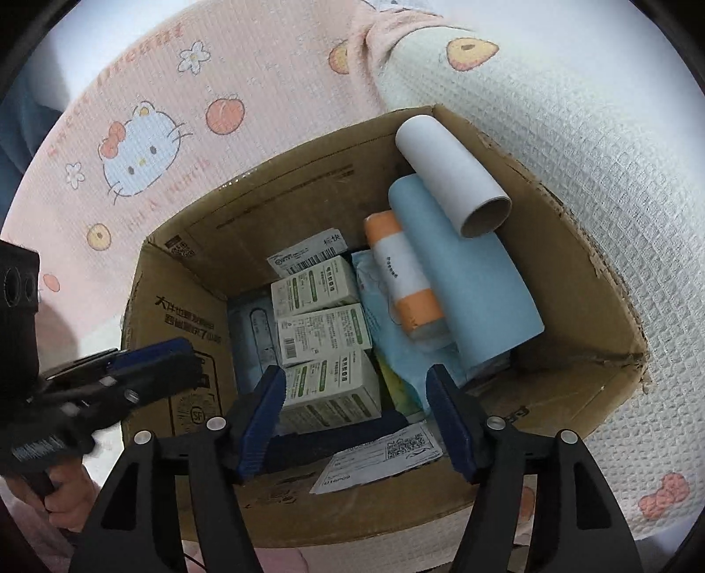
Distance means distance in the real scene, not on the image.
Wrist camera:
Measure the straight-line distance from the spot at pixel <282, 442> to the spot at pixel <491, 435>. roughly 27.5 cm
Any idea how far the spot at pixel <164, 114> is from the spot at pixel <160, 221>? roughly 19.4 cm
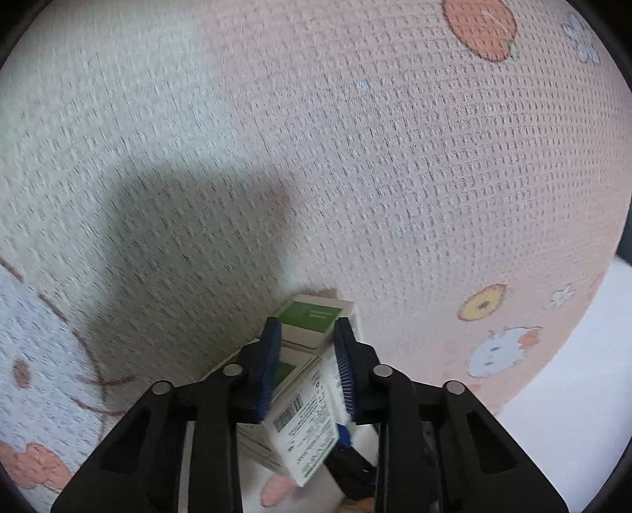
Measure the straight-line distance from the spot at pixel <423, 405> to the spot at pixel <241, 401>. roughly 6.2 cm
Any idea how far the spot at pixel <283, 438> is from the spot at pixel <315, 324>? roughly 6.6 cm
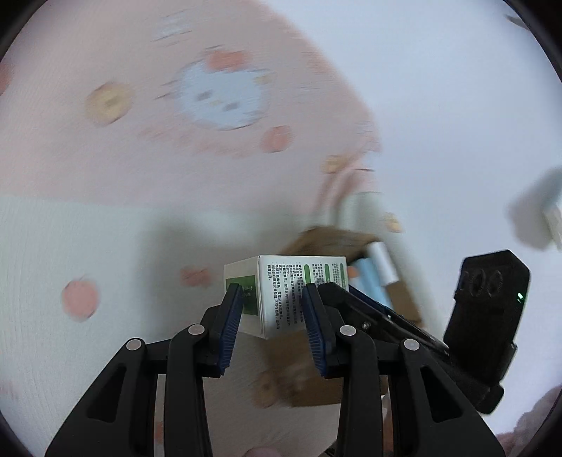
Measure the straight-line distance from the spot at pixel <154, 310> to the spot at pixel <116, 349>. roughly 9.3 cm
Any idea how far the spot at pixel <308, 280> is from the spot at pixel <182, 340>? roughly 8.5 cm
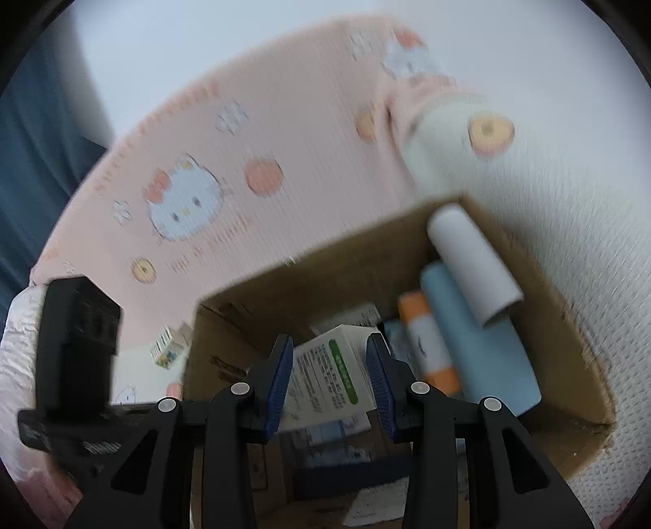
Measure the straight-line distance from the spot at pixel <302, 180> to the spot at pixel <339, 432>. roughly 37.3 cm
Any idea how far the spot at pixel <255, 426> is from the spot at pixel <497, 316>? roughly 17.6 cm
